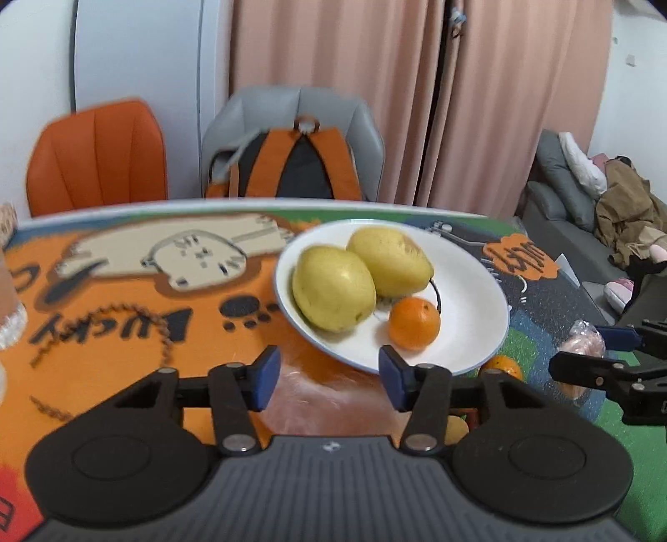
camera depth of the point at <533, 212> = 168.6 centimeters
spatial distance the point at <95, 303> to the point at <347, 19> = 146.0 centimeters
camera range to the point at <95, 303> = 24.2 centimeters
